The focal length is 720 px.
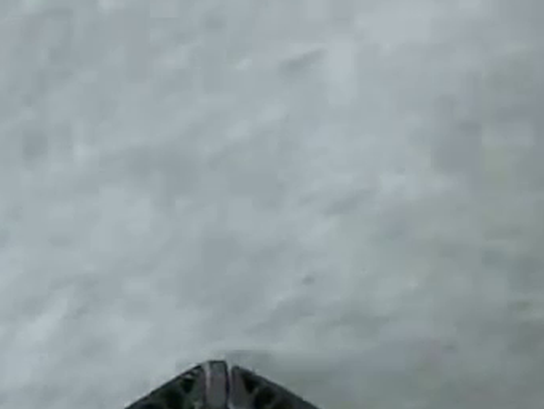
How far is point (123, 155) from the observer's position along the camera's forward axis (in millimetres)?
120

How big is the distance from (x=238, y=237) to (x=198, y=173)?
13mm

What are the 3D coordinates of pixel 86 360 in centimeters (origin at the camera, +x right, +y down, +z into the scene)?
(-3.1, 2.6, 11.8)

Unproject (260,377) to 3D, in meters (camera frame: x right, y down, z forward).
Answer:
(-0.002, 0.028, 0.114)

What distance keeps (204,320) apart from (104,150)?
0.107ft

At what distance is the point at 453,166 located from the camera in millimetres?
129

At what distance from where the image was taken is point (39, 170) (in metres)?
0.118

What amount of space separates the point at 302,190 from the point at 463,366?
4.2 centimetres

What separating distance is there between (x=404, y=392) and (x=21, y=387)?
0.065 m

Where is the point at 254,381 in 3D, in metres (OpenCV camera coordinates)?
(-0.003, 0.028, 0.114)

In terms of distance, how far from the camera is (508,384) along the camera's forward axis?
0.417ft

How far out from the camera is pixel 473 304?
12.7 cm

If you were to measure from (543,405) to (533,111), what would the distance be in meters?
0.052

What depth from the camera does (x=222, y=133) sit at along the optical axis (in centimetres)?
12.3

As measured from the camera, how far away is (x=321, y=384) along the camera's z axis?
123 millimetres

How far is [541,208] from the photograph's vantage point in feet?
0.425

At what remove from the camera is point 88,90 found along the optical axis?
120mm
